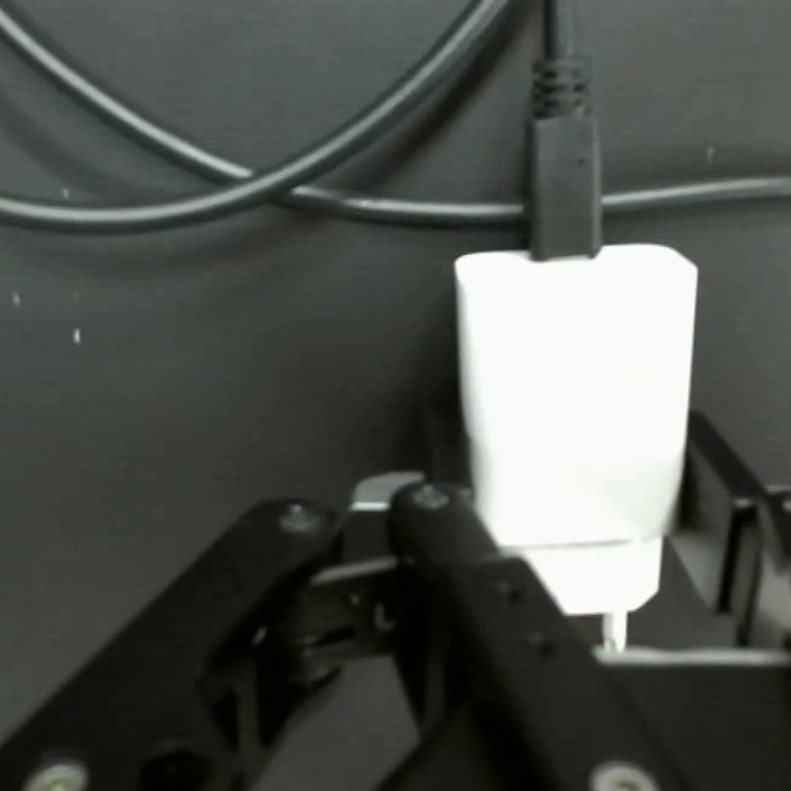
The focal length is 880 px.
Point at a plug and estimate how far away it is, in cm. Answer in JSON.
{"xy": [578, 397], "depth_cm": 14.7}
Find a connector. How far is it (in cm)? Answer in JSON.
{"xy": [564, 186], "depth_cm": 14.4}
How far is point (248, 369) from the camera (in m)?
0.18
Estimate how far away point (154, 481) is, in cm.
18.5
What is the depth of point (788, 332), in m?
0.17
